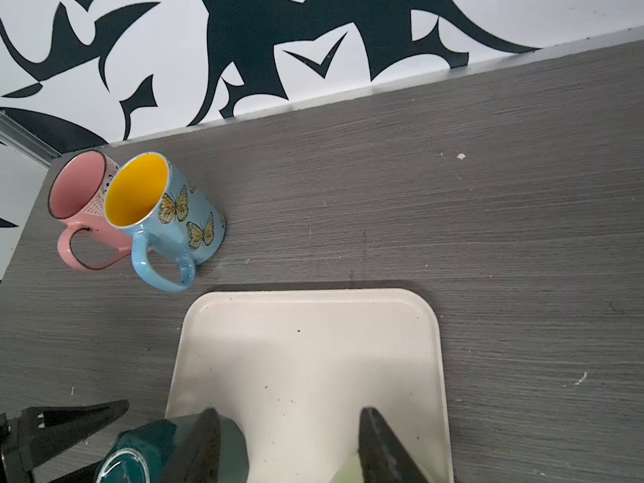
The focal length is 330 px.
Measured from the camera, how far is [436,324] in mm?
299

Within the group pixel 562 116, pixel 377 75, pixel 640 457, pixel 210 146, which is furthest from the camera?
pixel 210 146

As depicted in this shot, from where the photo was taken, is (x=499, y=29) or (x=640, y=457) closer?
(x=640, y=457)

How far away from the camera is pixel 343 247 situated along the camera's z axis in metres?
0.364

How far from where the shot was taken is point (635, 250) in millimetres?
295

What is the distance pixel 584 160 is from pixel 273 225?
31.8cm

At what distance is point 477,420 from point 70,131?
2.470 ft

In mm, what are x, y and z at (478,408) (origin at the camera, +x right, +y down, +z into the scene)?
(123, 125, 279)

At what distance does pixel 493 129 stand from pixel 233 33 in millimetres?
331

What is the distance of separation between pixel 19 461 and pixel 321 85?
485 mm

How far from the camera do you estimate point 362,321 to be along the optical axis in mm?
325

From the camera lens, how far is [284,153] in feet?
1.443

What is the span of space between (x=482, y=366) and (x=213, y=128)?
45.3 centimetres

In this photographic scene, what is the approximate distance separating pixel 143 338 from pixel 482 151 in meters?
0.439

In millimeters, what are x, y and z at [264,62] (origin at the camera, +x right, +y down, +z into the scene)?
(-83, -233, 445)

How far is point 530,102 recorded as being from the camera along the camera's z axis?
1.220ft

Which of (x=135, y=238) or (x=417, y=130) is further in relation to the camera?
(x=417, y=130)

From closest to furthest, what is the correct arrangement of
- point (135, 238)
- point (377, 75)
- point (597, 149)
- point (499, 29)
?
point (135, 238) < point (597, 149) < point (499, 29) < point (377, 75)

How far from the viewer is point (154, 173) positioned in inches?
13.82

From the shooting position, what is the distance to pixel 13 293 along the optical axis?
48.4cm

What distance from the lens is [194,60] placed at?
0.446m

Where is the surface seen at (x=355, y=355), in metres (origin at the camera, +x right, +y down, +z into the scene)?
(0.029, 0.101, 0.315)
